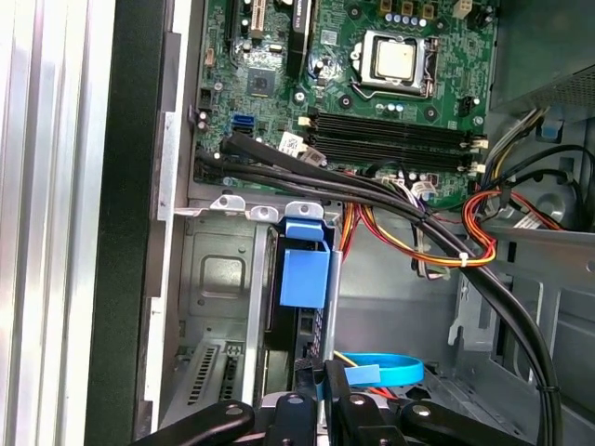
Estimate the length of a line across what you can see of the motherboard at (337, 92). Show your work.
Real span ~ 24.6 cm
Edges: (199, 80), (486, 105)
Span in the image = sqrt((486 - 199)**2 + (105 - 80)**2) = 288 px
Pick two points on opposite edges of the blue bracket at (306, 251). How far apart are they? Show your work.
Real span ~ 3.9 cm
Edges: (303, 306), (309, 220)
Span in the image = sqrt((309 - 303)**2 + (306 - 220)**2) = 86 px
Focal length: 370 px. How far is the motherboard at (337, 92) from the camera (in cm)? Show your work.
Distance = focal length * real span / span in the image = 370 * 24.6 / 288 = 31.6 cm
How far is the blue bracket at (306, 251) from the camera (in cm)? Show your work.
Distance = focal length * real span / span in the image = 370 * 3.9 / 86 = 16.8 cm
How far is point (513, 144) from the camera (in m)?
0.31
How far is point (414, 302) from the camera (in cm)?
33.7
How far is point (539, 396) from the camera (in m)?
0.23
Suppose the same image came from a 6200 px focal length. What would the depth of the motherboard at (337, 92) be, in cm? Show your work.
Distance = focal length * real span / span in the image = 6200 * 24.6 / 288 = 529.6 cm
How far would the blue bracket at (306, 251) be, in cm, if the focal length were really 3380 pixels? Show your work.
Distance = focal length * real span / span in the image = 3380 * 3.9 / 86 = 153.3 cm
